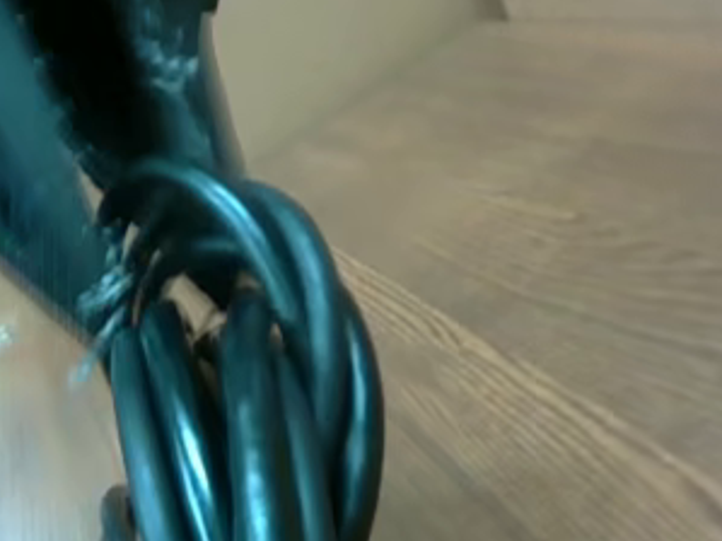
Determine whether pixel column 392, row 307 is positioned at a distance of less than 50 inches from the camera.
Yes.
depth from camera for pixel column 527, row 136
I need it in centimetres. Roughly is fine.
The camera is separated from pixel column 527, row 136 by 70 centimetres.
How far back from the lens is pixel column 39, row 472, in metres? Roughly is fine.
Pixel column 39, row 472 lies at roughly 0.59 metres from the camera.
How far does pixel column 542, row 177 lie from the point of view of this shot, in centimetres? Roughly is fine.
In this image, the depth of pixel column 542, row 177 is roughly 63 centimetres.
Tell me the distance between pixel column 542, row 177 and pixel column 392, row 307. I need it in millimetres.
From pixel column 542, row 177 to pixel column 392, row 307 it is 168 millimetres.
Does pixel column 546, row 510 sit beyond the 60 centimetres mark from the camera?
No.
